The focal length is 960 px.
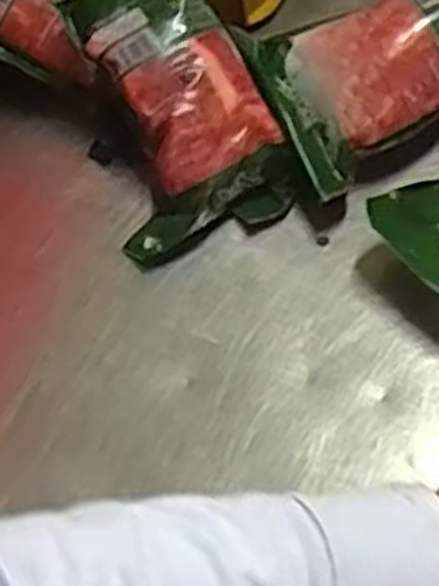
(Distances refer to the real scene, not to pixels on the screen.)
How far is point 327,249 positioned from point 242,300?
72 mm

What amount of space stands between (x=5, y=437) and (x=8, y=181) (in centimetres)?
21.9

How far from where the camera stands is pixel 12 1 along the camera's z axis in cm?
74.8

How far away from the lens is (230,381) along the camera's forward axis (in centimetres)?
66.2

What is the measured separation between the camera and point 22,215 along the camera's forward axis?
2.491ft

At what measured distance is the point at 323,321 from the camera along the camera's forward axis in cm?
67.3

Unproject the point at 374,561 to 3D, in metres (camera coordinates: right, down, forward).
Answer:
(0.057, 0.097, 0.367)

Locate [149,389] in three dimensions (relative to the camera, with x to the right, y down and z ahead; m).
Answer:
(-0.046, 0.062, 0.669)

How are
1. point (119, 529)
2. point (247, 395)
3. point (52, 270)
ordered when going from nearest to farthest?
point (119, 529), point (247, 395), point (52, 270)

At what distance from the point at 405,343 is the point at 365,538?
11.77 inches

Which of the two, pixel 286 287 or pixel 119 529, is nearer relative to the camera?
pixel 119 529

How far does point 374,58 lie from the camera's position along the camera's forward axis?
689mm

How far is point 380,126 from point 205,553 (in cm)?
41.5

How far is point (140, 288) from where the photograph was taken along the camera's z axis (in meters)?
0.698

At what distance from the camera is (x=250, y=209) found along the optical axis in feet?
2.351

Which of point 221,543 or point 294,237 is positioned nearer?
point 221,543

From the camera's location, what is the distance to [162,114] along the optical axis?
2.225 ft

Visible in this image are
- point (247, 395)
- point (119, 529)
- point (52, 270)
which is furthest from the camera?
point (52, 270)

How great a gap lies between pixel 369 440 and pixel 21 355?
24.8 cm

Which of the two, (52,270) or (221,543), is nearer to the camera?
(221,543)

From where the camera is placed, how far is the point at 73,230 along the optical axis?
73.8 centimetres

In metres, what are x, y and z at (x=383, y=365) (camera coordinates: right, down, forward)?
(0.110, 0.048, 0.652)

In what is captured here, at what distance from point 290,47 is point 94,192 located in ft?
0.614
